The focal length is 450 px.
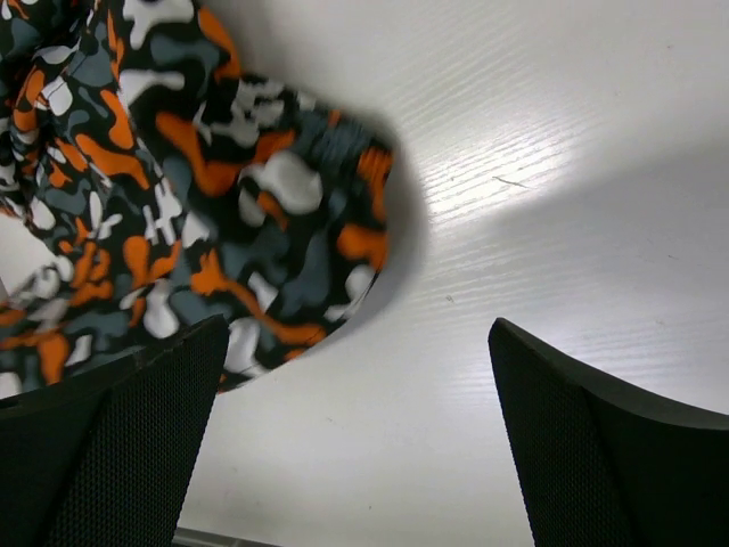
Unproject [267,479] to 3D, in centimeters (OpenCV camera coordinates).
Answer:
(-9.7, 18.8, 40.0)

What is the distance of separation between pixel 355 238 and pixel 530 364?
134mm

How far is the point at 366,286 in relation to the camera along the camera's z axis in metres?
0.237

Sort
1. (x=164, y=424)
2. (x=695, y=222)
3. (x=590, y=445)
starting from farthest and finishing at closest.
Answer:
(x=695, y=222) > (x=164, y=424) > (x=590, y=445)

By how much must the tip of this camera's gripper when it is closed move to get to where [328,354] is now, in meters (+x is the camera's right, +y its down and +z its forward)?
(-0.027, 0.040, 0.165)

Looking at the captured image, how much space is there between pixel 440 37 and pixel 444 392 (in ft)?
0.640

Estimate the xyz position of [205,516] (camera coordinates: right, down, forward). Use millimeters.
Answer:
(-185, 270, 485)

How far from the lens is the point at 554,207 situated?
0.682 feet

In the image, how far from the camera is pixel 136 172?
329mm

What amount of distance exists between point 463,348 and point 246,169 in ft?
0.507

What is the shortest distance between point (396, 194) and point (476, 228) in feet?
0.162

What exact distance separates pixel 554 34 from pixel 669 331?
0.138m

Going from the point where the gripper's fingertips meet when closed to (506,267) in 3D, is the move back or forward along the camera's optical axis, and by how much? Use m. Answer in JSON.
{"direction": "forward", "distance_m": 0.079}

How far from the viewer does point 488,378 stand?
0.252m

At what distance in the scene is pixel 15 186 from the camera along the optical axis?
42.8 cm

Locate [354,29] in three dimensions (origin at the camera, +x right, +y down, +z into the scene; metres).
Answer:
(-0.011, -0.129, 0.237)

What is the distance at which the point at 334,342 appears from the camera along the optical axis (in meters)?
0.308

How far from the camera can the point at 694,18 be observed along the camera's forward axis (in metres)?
0.164

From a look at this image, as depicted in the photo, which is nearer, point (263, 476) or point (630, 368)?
point (630, 368)

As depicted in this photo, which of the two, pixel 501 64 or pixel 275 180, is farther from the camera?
pixel 275 180

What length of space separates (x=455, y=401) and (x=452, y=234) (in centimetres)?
10.2

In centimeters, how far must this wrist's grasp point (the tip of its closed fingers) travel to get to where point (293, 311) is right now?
9.5

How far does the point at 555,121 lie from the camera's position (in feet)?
0.649

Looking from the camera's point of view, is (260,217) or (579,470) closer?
(579,470)

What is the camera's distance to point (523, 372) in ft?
0.378

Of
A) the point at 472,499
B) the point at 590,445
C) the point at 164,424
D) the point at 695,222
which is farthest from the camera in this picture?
the point at 472,499

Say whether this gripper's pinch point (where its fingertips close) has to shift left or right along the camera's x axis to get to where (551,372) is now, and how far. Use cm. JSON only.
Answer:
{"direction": "right", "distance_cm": 4.5}
